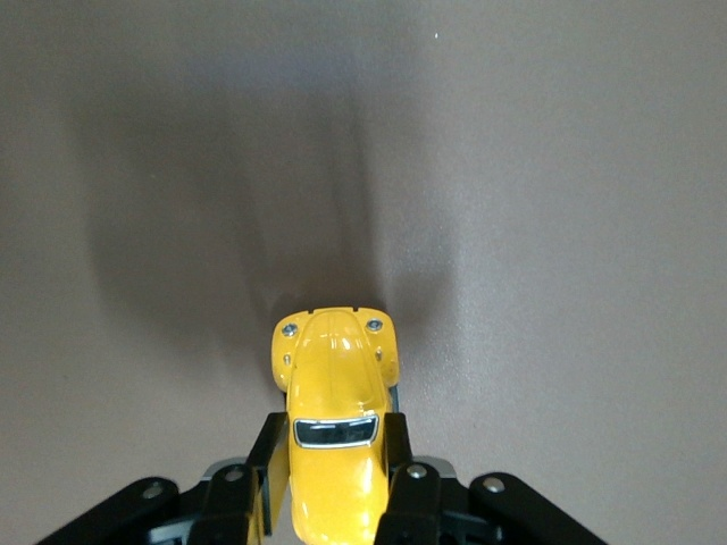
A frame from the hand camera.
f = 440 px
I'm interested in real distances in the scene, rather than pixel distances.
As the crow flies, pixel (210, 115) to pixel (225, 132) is 0.8 cm.
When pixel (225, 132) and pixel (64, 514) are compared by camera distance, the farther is pixel (64, 514).
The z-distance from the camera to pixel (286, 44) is 15.0 cm.
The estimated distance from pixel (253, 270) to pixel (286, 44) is 8.1 cm.
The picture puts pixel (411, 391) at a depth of 17.5 cm.
